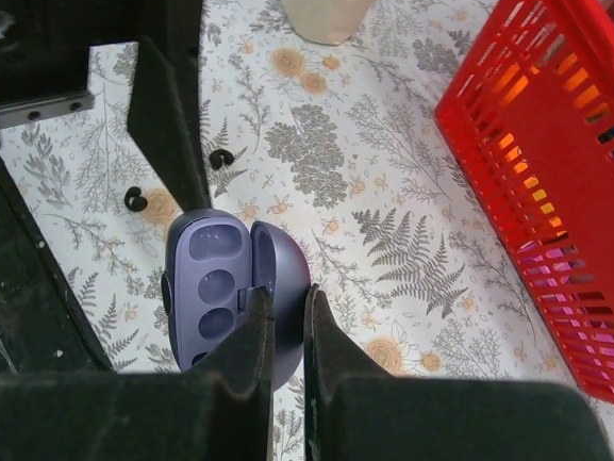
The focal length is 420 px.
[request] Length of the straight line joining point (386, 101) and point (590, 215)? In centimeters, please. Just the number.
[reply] 26.6
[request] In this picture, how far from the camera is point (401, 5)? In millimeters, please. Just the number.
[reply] 575
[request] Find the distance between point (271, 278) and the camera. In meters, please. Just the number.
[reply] 0.133
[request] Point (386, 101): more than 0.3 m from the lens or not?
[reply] yes
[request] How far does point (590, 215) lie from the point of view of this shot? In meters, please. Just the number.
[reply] 0.364
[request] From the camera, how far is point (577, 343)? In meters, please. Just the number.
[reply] 0.445
